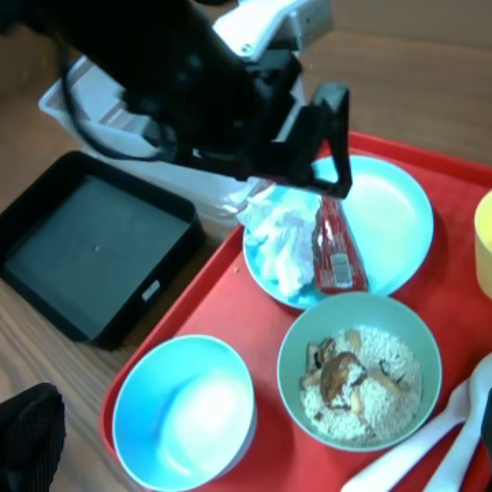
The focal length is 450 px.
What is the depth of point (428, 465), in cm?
31.8
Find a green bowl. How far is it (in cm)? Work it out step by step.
Position in the image: (354, 309)
Edge pixels: (278, 372), (440, 372)
Size in pixels = 440 − 278 = 162 px
Physical size ≈ 12.0 cm
Depth = focal length × physical size ÷ size in pixels = 450 × 12.0 ÷ 162 = 33.3 cm
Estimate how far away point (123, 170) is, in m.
0.560
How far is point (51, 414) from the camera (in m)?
0.090
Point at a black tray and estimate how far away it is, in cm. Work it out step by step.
Position in the image: (90, 241)
Edge pixels: (34, 307), (140, 180)
Size in pixels = √((140 − 34)² + (307 − 180)²) = 165 px
Physical size ≈ 18.9 cm
Depth = focal length × physical size ÷ size in pixels = 450 × 18.9 ÷ 165 = 51.5 cm
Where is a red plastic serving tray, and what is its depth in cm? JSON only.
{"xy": [224, 308], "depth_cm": 44.0}
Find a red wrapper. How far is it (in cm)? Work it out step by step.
Position in the image: (339, 272)
Edge pixels: (313, 246), (354, 244)
Size in pixels = √((354 − 313)² + (246 − 244)²) = 41 px
Physical size ≈ 3.9 cm
Depth = focal length × physical size ÷ size in pixels = 450 × 3.9 ÷ 41 = 42.8 cm
